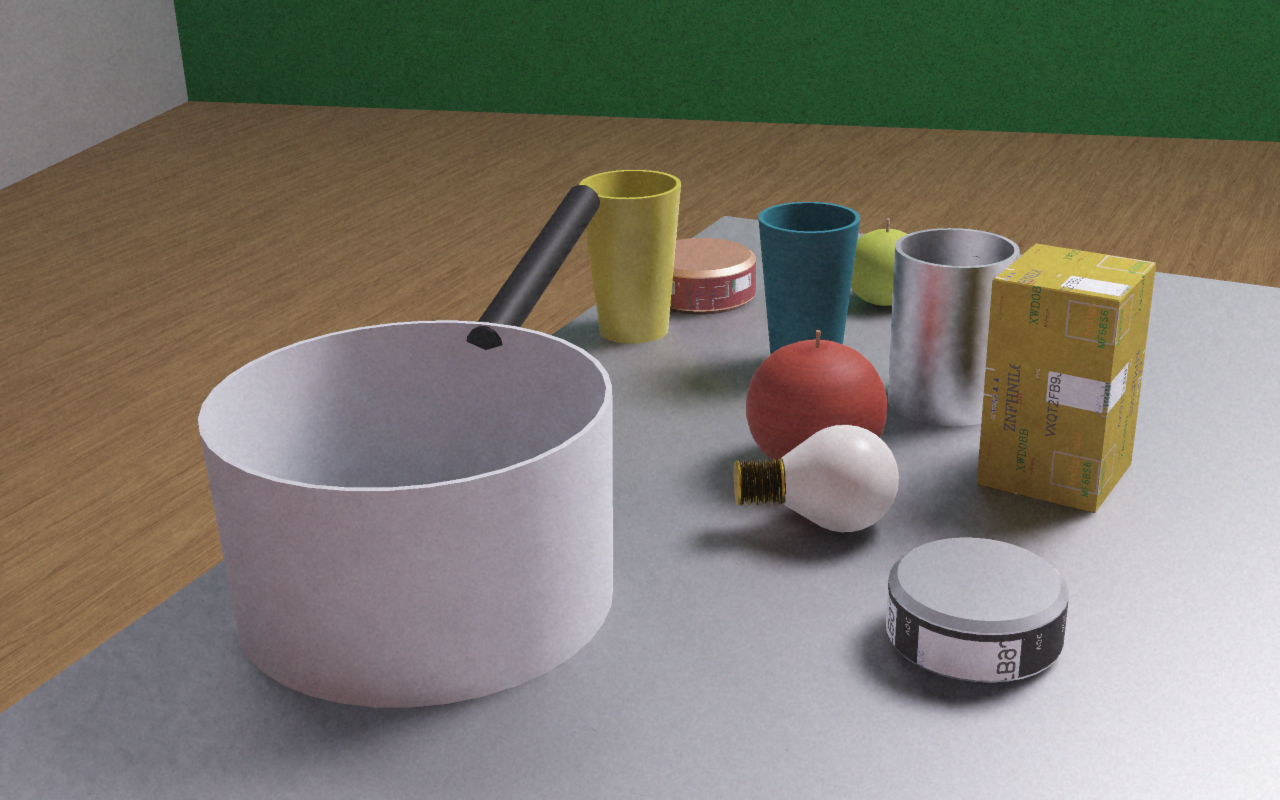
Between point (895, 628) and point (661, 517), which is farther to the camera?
point (661, 517)

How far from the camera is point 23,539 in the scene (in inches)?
88.63

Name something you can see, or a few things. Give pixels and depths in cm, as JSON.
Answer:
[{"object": "cup", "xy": [807, 270], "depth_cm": 99.8}, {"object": "can", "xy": [976, 610], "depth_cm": 70.6}]

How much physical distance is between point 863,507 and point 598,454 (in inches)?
6.72

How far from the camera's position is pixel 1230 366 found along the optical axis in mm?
1042

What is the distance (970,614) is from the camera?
70.3cm

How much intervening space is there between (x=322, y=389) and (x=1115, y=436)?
44.3 cm

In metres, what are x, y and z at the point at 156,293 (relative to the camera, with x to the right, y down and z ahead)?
(-1.015, -0.223, 3.199)

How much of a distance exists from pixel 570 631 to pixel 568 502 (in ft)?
0.23

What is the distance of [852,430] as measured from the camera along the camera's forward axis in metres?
0.83

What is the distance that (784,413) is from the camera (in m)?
0.87

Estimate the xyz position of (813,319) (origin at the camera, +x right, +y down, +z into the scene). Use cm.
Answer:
(11.6, -5.4, 101.6)

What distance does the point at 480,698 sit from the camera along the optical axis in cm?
71.2

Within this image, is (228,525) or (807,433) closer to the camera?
(228,525)

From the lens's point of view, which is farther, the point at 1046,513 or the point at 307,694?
the point at 1046,513

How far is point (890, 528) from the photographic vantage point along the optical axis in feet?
2.79

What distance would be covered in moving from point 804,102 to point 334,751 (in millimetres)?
3838

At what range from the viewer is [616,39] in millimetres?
4388
